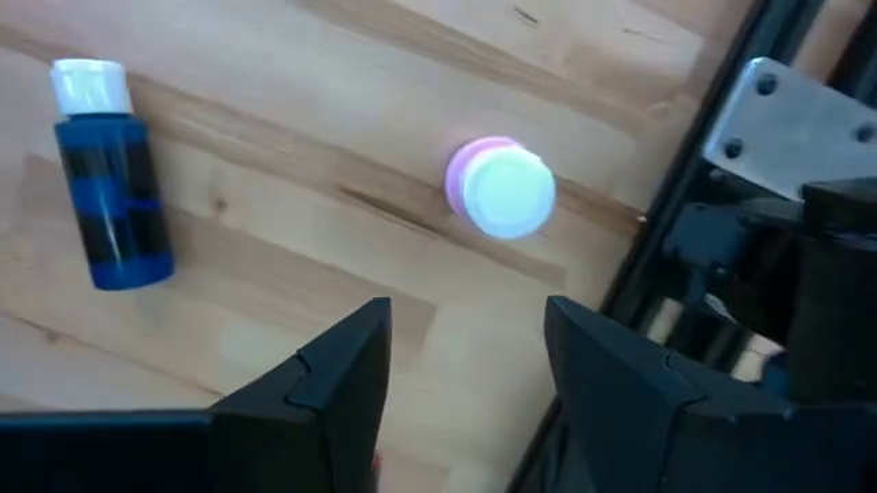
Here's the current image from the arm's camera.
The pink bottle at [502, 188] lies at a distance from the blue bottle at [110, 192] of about seventeen centimetres.
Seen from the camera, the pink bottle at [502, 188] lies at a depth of thirteen centimetres.
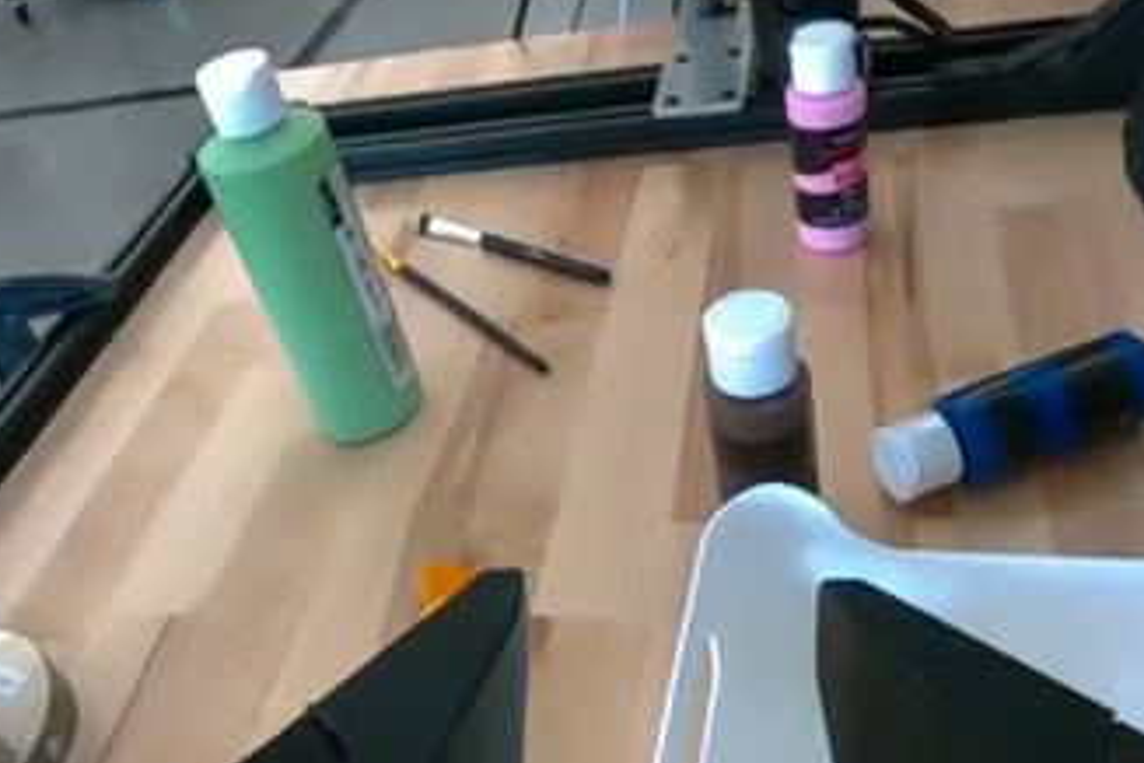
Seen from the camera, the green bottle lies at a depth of forty-three centimetres.
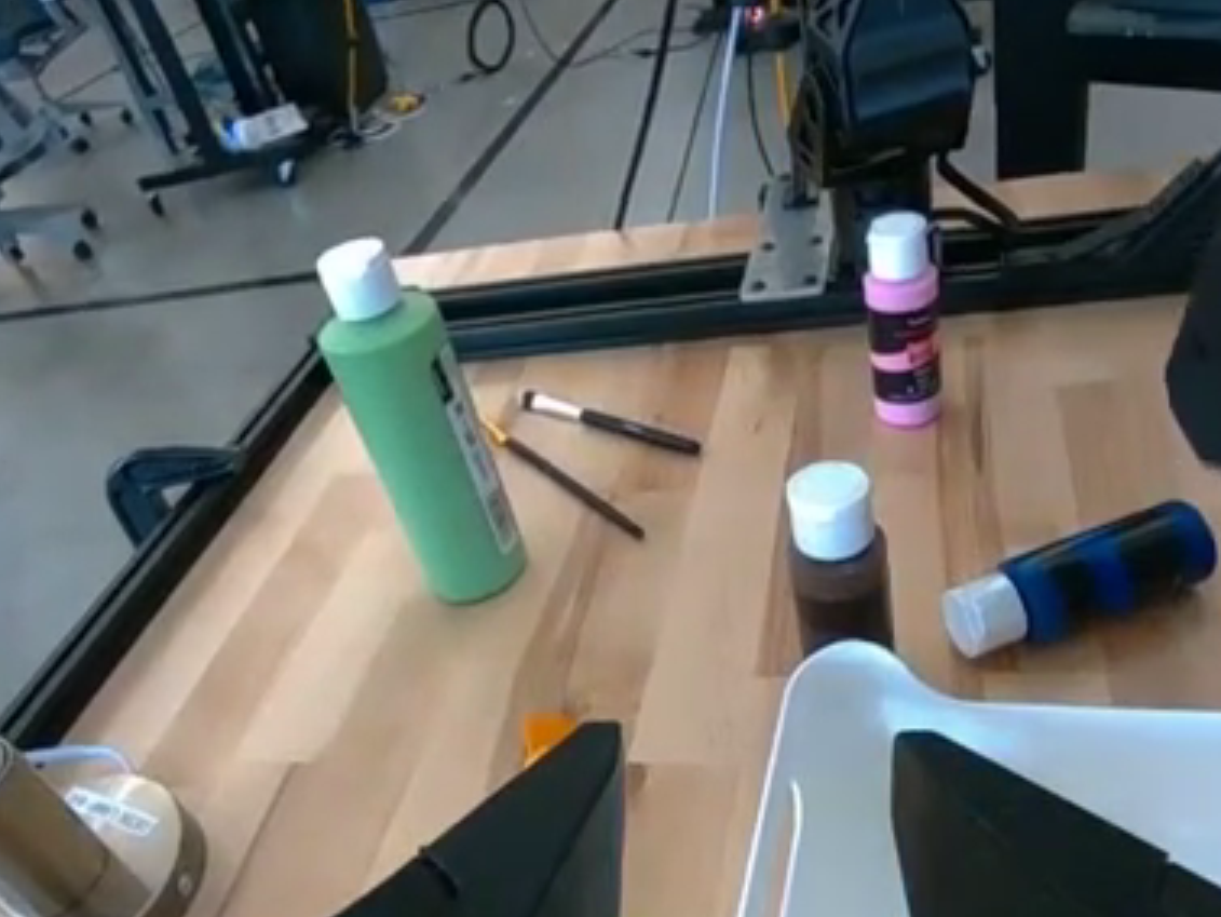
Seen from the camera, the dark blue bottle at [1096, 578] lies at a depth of thirty-eight centimetres.
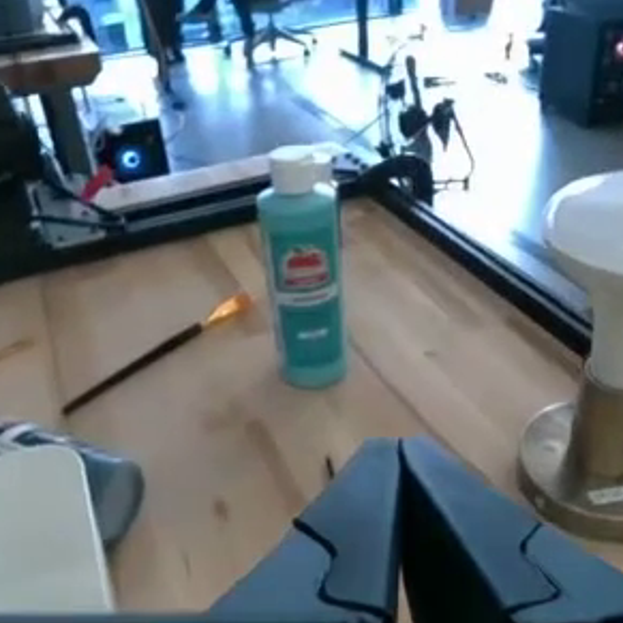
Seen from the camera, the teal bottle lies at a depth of forty-four centimetres.
